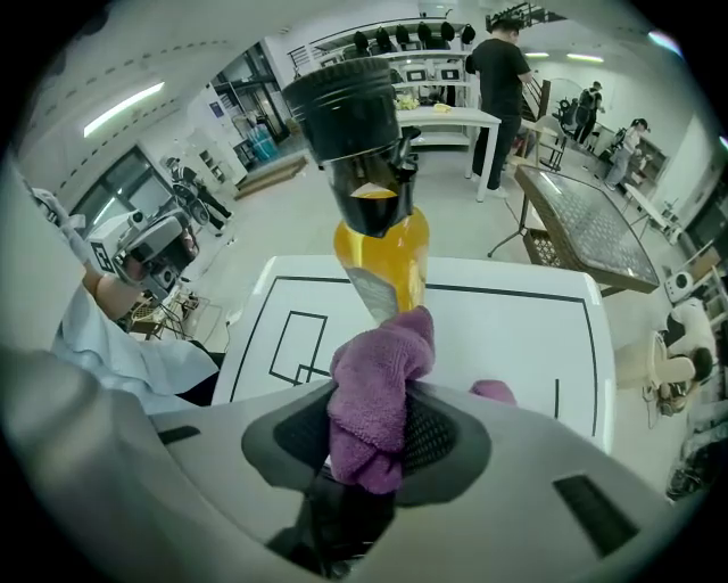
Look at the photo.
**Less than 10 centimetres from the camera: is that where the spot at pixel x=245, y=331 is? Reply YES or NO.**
NO

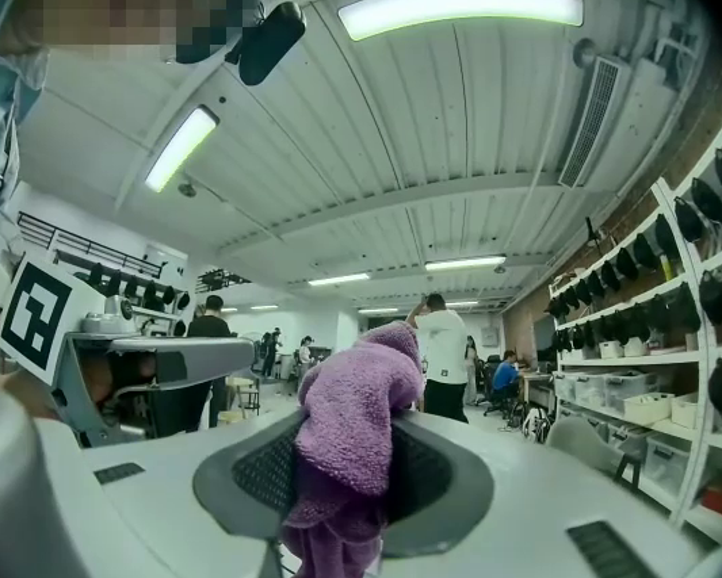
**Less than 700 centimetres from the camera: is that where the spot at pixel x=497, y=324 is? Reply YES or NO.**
YES

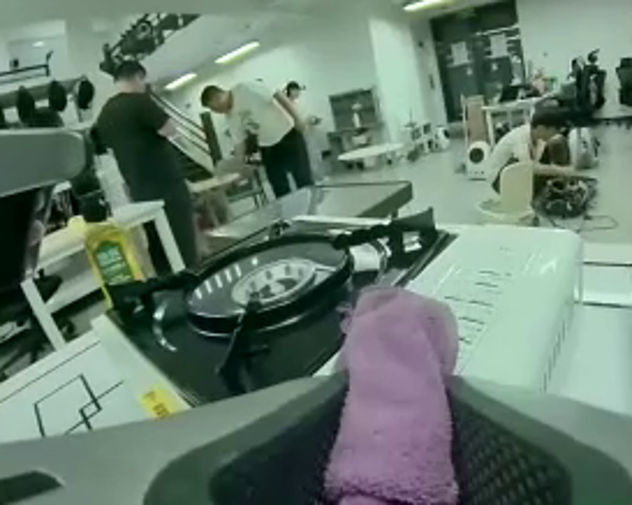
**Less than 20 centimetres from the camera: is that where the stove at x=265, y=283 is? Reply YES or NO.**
NO

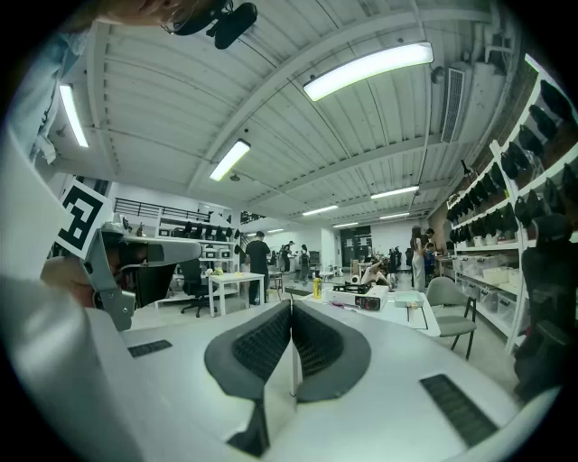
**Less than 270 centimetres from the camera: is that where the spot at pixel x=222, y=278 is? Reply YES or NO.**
YES

